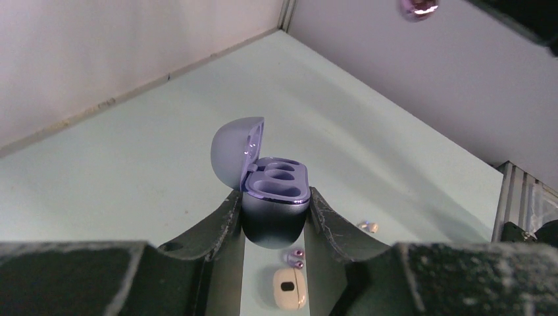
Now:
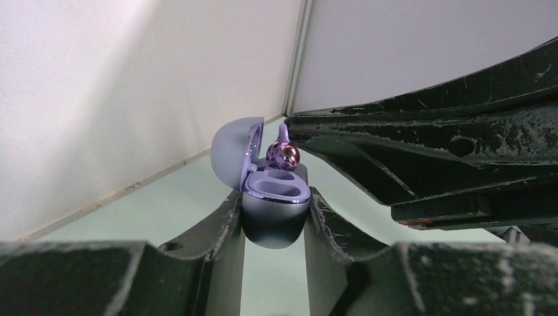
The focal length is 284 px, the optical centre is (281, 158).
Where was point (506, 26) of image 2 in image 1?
out of view
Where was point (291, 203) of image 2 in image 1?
moved
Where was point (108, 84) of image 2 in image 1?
out of view
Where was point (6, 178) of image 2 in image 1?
out of view
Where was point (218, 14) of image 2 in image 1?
out of view
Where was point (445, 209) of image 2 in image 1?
moved
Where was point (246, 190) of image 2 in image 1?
moved
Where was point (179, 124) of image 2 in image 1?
[162, 26]
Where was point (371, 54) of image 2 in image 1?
out of view
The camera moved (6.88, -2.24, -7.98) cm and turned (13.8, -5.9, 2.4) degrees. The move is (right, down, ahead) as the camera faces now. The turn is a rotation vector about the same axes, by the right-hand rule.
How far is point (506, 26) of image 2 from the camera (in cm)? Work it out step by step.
Match in image 1: out of view, so can't triangulate
Depth by eye ≈ 56.9 cm
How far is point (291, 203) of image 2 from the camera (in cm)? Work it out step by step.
Match in image 1: it moved, so can't triangulate
Depth by eye ≈ 10.8 cm
